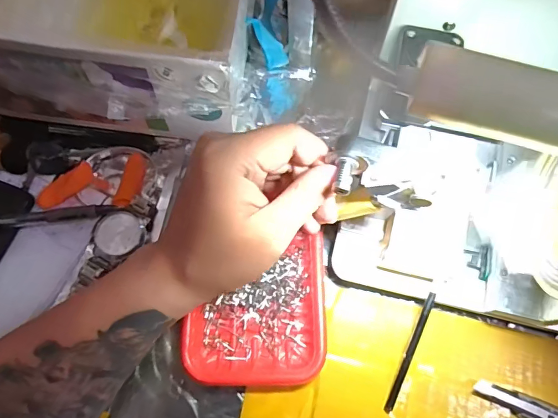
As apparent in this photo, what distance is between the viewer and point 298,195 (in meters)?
0.231

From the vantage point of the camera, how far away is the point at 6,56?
0.894 feet

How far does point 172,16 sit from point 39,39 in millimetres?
155

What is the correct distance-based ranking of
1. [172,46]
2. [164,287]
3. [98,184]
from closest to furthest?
1. [164,287]
2. [172,46]
3. [98,184]

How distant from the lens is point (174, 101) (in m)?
0.304

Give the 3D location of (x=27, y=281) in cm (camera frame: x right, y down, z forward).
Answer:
(-21.6, 6.3, 34.8)

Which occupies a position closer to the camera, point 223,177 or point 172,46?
point 223,177

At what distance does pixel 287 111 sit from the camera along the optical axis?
0.392 meters

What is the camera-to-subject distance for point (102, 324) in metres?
0.241

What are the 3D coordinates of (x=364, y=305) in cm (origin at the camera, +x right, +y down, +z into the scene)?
(6.7, 7.7, 32.0)

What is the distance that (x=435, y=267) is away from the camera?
29.1 centimetres

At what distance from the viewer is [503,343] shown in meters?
0.316

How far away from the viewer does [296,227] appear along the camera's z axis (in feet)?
0.760

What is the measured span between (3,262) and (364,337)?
0.304 meters

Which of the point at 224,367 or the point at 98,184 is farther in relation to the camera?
the point at 98,184

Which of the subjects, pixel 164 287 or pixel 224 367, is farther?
pixel 224 367

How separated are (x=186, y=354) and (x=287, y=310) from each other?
0.268ft

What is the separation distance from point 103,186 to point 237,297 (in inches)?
6.84

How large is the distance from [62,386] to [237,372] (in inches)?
4.46

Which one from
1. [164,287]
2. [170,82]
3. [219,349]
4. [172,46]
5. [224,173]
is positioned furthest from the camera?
[172,46]

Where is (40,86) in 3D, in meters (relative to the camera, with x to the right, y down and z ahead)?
(-0.175, -0.090, 0.299)

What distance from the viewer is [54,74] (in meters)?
0.283

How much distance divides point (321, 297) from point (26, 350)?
19.9 centimetres
